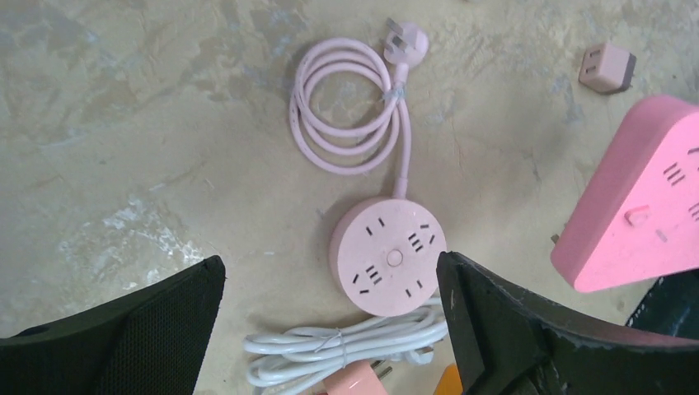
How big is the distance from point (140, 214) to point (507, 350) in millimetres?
266

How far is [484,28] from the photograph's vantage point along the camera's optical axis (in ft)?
1.135

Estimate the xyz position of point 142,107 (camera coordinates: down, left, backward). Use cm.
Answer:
(-6.9, 15.8, -26.1)

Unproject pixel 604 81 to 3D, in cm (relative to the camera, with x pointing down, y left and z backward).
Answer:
(-12.6, -26.3, -36.9)

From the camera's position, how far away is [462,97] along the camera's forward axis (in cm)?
34.3

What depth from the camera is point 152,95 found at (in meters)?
0.262

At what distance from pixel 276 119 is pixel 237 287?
142 mm

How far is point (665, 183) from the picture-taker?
0.203m

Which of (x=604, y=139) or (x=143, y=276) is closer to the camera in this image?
(x=143, y=276)

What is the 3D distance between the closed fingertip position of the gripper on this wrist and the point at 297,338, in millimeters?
163

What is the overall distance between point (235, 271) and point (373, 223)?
120mm

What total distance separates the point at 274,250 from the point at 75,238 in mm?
142

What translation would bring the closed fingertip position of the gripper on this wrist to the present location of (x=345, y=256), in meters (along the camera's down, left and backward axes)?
(0.021, 0.000, -0.137)

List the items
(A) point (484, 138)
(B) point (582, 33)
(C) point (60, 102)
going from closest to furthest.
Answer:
(C) point (60, 102), (A) point (484, 138), (B) point (582, 33)

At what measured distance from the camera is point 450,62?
0.337m

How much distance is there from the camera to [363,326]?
11.97 inches

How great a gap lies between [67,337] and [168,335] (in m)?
0.035

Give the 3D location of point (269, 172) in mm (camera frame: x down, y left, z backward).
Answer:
(-23, 71, -292)

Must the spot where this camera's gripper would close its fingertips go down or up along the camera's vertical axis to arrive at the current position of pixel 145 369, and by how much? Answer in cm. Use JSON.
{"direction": "down", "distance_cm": 1.9}

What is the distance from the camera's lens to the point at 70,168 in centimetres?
24.9

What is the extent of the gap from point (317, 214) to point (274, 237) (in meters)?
0.041

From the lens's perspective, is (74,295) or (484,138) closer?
(74,295)

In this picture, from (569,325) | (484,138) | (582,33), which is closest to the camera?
(569,325)

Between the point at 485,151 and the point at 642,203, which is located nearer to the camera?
the point at 642,203

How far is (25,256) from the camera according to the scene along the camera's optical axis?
245 mm

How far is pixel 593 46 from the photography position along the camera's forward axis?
14.81 inches

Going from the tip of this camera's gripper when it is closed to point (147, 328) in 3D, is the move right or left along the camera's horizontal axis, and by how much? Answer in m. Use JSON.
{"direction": "left", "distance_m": 0.046}
